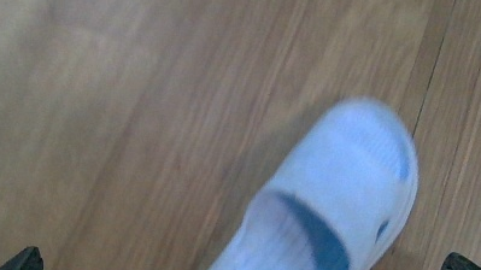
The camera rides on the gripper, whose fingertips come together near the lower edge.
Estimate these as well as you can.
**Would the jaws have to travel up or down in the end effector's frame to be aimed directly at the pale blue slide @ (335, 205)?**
Down.

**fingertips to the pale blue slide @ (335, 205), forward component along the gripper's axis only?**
209 mm.

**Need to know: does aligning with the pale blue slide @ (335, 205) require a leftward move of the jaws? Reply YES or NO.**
NO.

